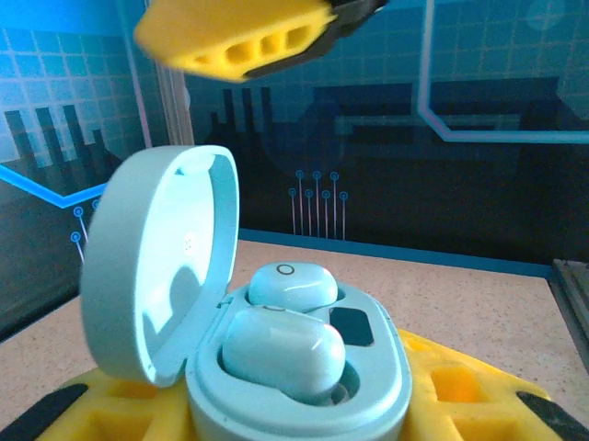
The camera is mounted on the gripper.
Please compute the straight-line distance between the seated earbud seen at (277,348) and the charging case seen at (158,311). (Unit: centimetres) Leave out the unit.
2.6
the seated earbud seen at (277,348), width
(Unit: centimetres) Leave out the unit.
1.2
How far away does the seated earbud seen at (277,348) sit from the point where this was shot in centimetres? Leave out the unit.
5.4
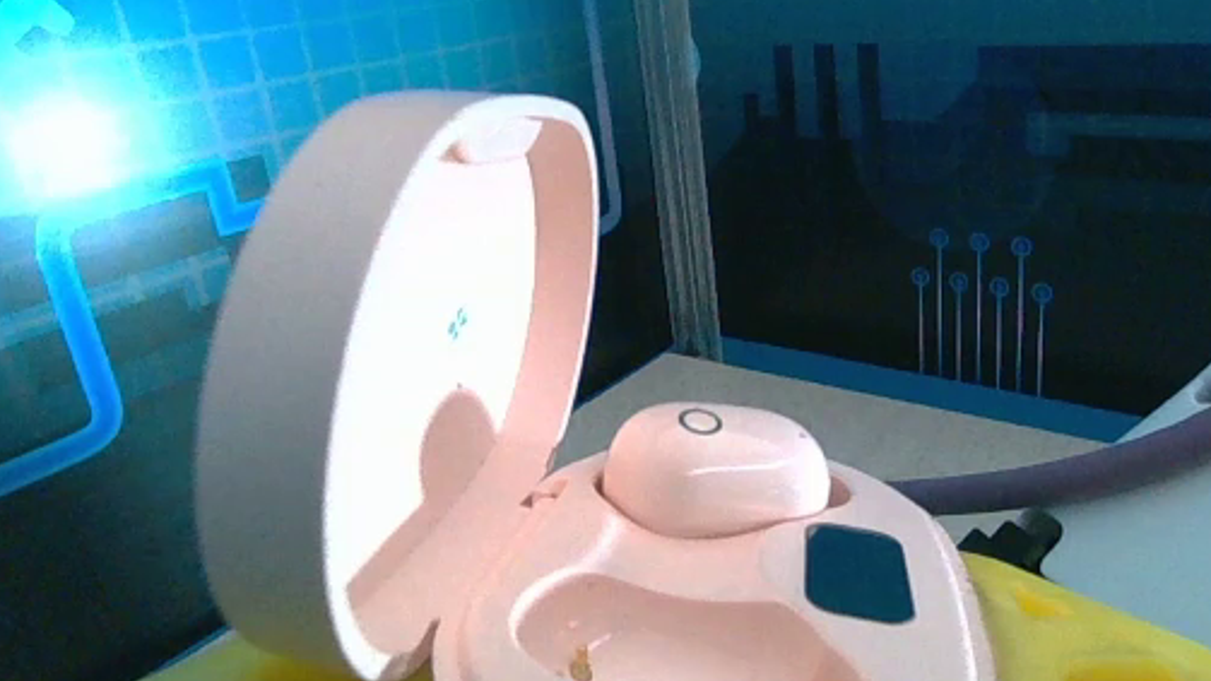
Please compute the straight-line distance between the lid seen at (367,232) and the pale pink plastic earbud seen at (694,468). (Unit: centimetres) Leave out the unit.
4.0
How far away does the pale pink plastic earbud sit from the point where this was shot in centimetres? Leave out the unit.
8.5
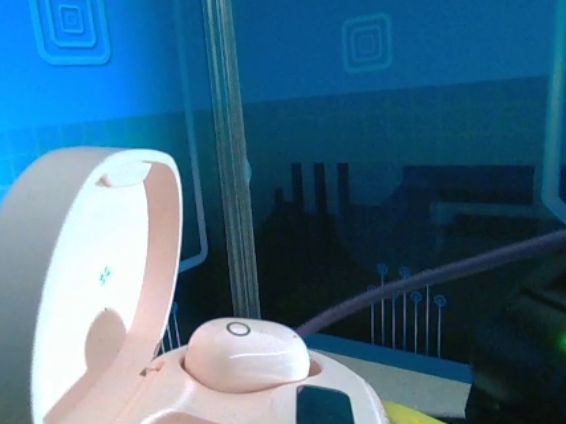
Please compute the straight-line distance between the pale pink plastic earbud seen at (235,354) and the pale pink pebble-shaped charging case seen at (73,330). (Unit: centimetres) Leave out the unit.
2.5
How far away does the lid seen at (76,268) sit from the point where this was shot in centimetres? Leave out the unit.
7.0
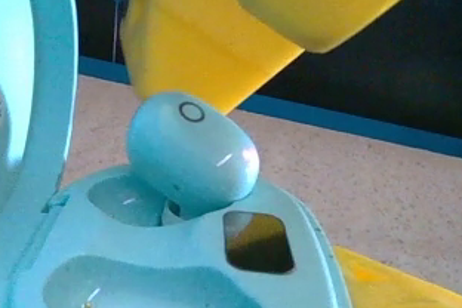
How far away does the seated earbud sit from the point where this was shot in centimetres? Leave out the unit.
8.3
